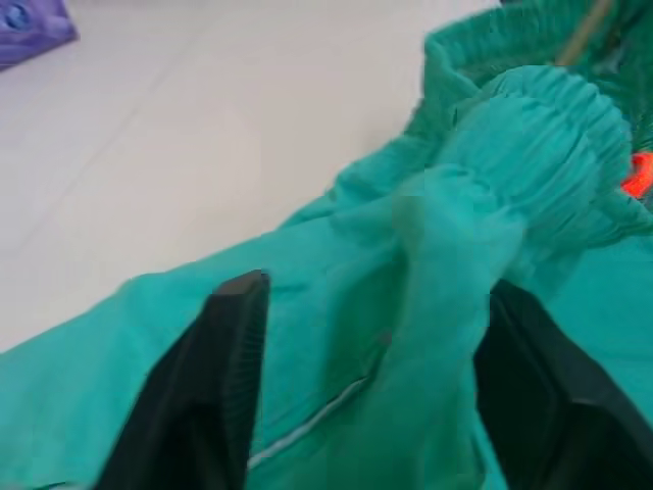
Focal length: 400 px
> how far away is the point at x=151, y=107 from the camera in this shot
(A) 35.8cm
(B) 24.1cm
A
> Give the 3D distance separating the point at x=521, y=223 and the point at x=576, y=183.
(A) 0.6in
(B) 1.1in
A
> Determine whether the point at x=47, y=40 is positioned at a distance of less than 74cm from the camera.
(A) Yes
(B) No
A
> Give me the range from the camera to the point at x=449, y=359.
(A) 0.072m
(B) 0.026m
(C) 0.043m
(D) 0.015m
A
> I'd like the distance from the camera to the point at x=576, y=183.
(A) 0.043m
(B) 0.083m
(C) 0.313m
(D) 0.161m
B
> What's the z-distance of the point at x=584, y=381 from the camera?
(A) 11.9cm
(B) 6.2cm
B
